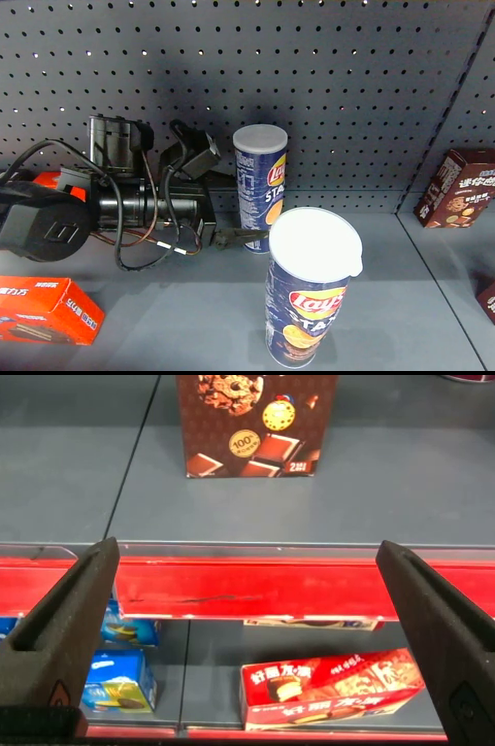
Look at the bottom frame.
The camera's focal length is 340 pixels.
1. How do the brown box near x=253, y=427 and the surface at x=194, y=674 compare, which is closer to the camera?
The nearer one is the brown box near x=253, y=427.
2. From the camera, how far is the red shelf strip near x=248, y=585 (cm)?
Its depth is about 19 centimetres.
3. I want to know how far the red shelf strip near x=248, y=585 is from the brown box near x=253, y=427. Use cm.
My estimate is 10 centimetres.
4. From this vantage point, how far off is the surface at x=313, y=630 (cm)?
I'd estimate 59 centimetres.
